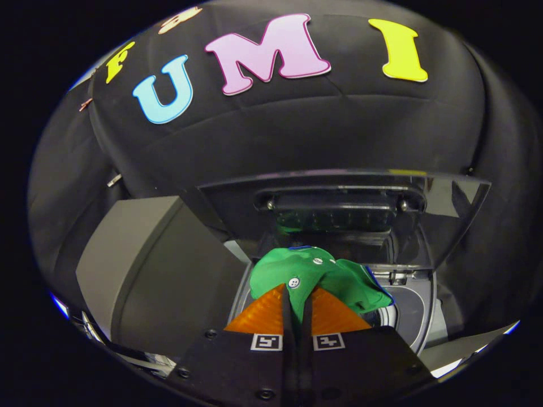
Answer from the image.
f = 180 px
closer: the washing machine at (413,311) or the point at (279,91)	washing machine at (413,311)
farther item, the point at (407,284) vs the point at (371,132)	point at (371,132)
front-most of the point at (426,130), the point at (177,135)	point at (426,130)
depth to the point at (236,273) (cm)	38
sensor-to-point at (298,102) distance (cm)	49
